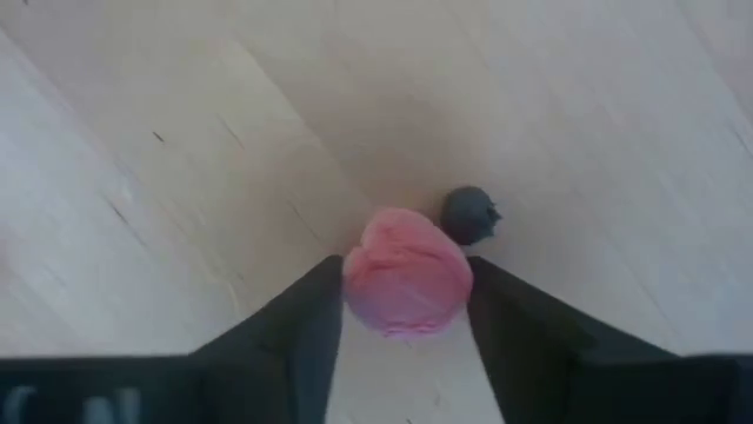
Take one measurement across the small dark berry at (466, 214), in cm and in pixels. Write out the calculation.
Physical size ≈ 1.5 cm
Edge pixels: (454, 189), (480, 240)
Size in pixels = √((480 - 454)² + (240 - 189)²) = 57 px
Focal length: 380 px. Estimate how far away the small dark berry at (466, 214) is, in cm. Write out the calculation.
Depth = focal length · physical size / size in pixels = 380 · 1.5 / 57 = 10.0 cm
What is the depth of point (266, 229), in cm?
10.2
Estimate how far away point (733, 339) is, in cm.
10.3
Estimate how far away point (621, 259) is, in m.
0.100
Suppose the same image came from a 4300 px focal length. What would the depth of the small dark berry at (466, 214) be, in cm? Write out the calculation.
Depth = focal length · physical size / size in pixels = 4300 · 1.5 / 57 = 113.2 cm
